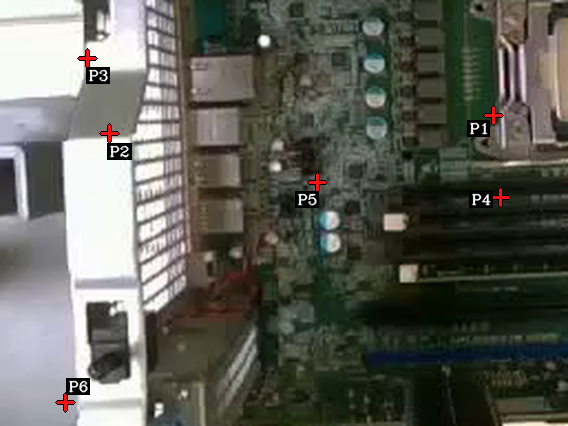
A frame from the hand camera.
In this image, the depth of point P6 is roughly 398mm.
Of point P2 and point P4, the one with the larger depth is point P4.
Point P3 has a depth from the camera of 227mm.
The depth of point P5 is 359mm.
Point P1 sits 347mm from the camera.
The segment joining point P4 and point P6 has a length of 208mm.
